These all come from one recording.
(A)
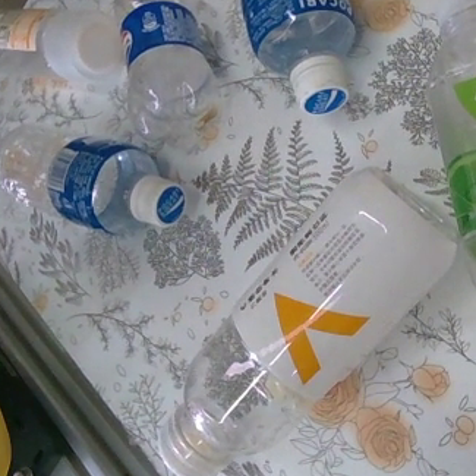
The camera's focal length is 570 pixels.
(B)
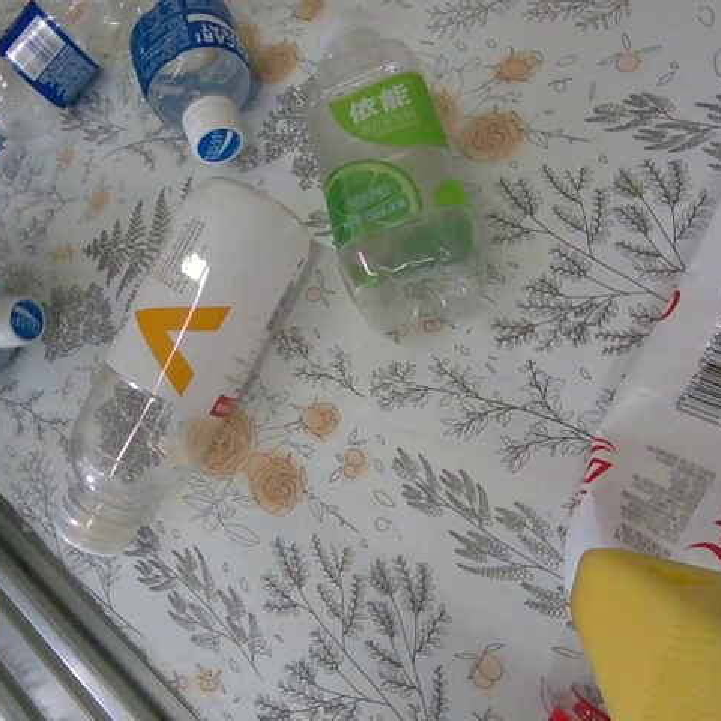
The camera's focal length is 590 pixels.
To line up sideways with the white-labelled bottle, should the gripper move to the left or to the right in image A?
Right
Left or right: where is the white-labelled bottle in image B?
Left
